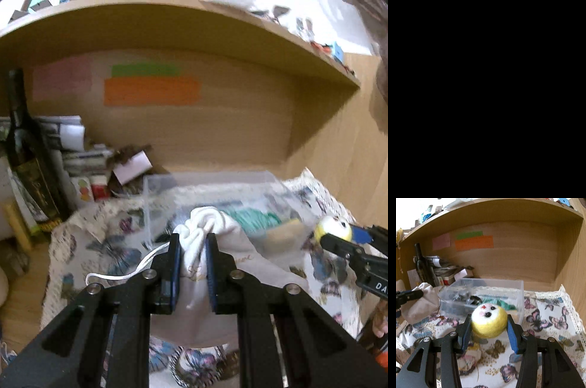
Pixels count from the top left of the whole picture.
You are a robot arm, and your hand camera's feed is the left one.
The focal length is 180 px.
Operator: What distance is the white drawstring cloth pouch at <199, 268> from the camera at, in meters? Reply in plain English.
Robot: Measured from the camera, the white drawstring cloth pouch at <199, 268> is 0.098 m away.
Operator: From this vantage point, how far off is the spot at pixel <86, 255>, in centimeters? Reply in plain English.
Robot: The spot at pixel <86, 255> is at a depth of 23.0 cm.
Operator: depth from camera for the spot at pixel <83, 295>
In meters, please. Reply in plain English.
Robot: From the lens, the spot at pixel <83, 295> is about 0.061 m away.
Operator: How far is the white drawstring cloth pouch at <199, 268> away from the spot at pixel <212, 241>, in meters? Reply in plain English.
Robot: The real-world distance between the white drawstring cloth pouch at <199, 268> and the spot at pixel <212, 241> is approximately 0.018 m.
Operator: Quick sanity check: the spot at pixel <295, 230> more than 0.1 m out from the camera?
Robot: yes
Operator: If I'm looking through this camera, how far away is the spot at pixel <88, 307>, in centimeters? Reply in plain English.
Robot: The camera is separated from the spot at pixel <88, 307> by 5.5 cm.
